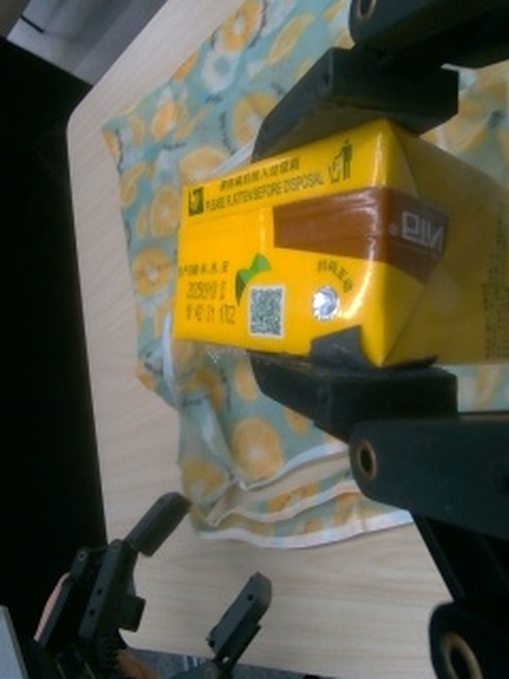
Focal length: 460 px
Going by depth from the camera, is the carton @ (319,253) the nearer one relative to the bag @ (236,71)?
Yes.
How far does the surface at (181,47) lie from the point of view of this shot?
Close to 43.2 centimetres.
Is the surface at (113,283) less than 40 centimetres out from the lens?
No.
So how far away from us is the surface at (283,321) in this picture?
Roughly 8.5 centimetres from the viewpoint.
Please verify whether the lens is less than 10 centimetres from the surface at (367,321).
Yes.
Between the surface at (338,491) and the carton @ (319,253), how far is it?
About 23.8 centimetres.
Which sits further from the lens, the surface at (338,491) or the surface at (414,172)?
The surface at (338,491) is deeper.
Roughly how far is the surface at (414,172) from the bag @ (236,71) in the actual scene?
36.4 centimetres or so.
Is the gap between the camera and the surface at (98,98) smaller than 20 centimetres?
No.
